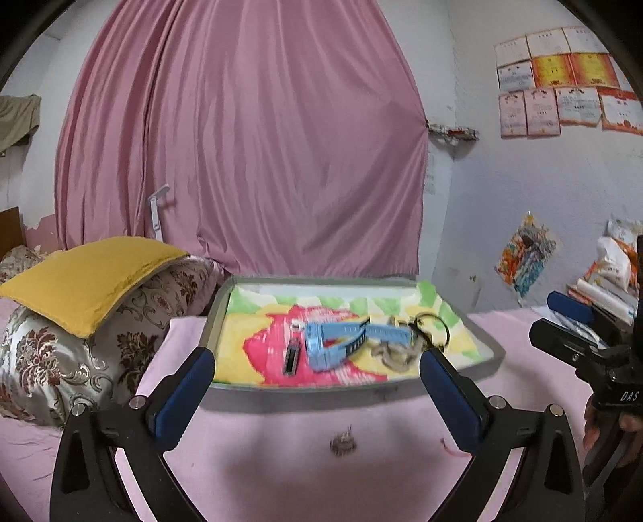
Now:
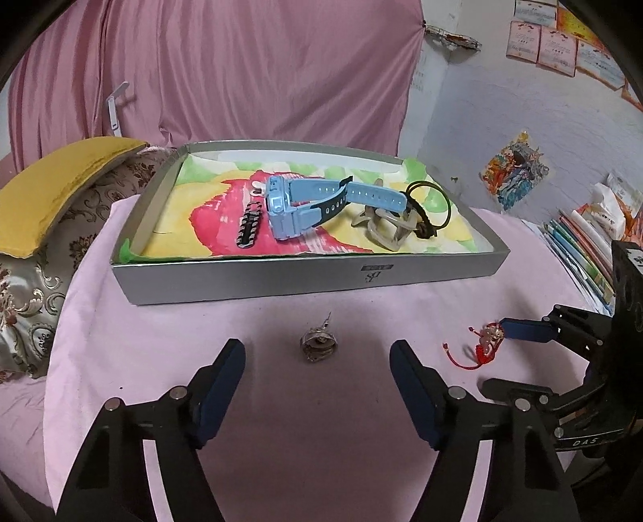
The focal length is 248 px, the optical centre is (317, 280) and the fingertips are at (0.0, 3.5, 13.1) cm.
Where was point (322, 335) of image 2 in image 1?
[345, 440]
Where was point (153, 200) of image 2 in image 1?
[213, 329]
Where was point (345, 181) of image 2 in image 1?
[363, 323]
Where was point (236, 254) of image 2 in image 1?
[284, 385]
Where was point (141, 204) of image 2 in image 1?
[205, 333]
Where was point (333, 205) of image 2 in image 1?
[355, 344]
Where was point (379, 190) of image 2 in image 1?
[389, 329]
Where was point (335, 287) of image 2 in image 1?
[356, 405]
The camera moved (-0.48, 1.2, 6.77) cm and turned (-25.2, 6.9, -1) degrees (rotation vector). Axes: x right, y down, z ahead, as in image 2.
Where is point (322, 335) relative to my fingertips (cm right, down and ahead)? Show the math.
Match in image 1: (345, 440)
Lens distortion: too large to triangulate
Estimated depth: about 14.2 cm
Right of the camera = (x - centre x) * depth / focal length = (322 - 317) * 14.2 / 248 = 0.3 cm
Down from the camera = (y - centre y) * depth / focal length = (335 - 280) * 14.2 / 248 = 3.1 cm
From the fingertips = (right, down, depth) - fingertips = (0.3, 3.1, 14.2) - (0.0, 3.5, 13.1) = (0.3, -0.4, 1.1) cm
Between the fingers? maybe
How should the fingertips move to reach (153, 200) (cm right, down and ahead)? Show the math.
Match in image 1: (213, 329)
Lens distortion: too large to triangulate
Estimated depth: about 17.5 cm
Right of the camera: about -14.5 cm
Down from the camera: about -7.0 cm
From the fingertips = (right, down, depth) - fingertips = (-14.5, -7.0, 17.5) - (0.0, 3.5, 13.1) = (-14.5, -10.5, 4.4) cm
Between the fingers? no
